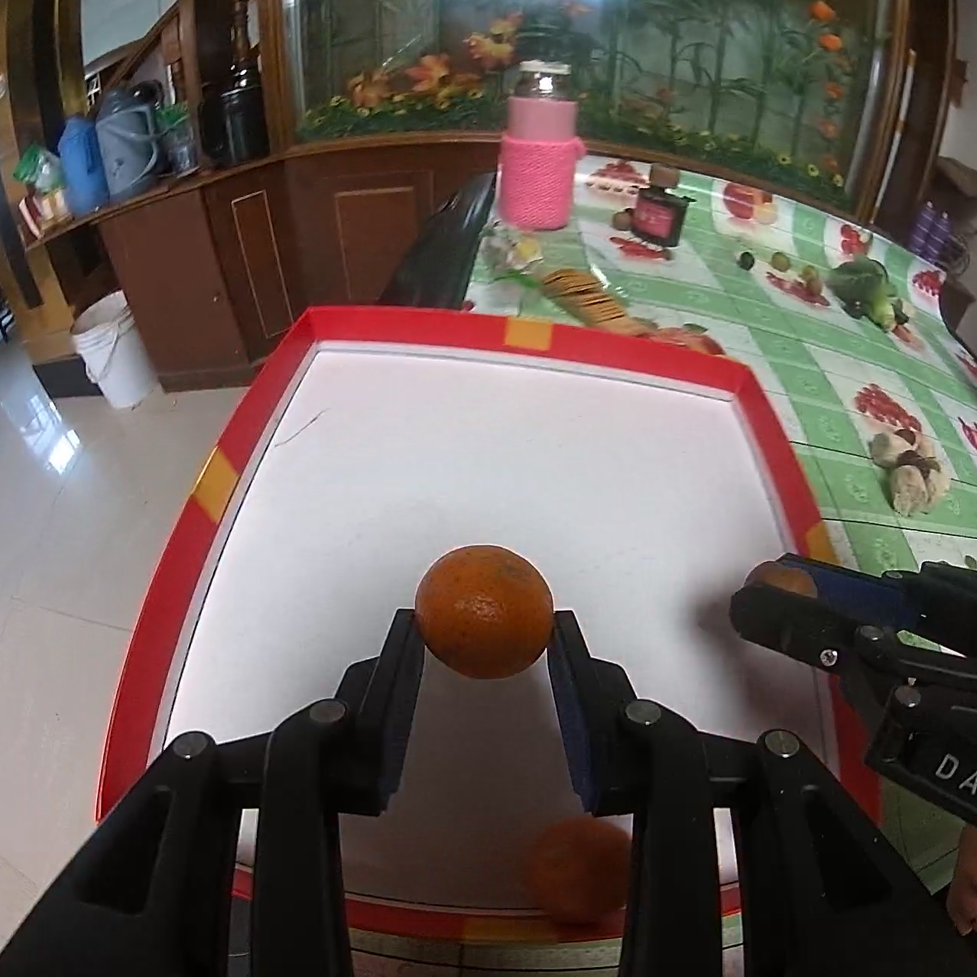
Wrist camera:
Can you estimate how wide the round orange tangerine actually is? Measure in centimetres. 3.3 centimetres
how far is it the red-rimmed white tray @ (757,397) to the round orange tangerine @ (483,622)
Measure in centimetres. 22.0 centimetres
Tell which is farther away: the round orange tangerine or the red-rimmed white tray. the red-rimmed white tray
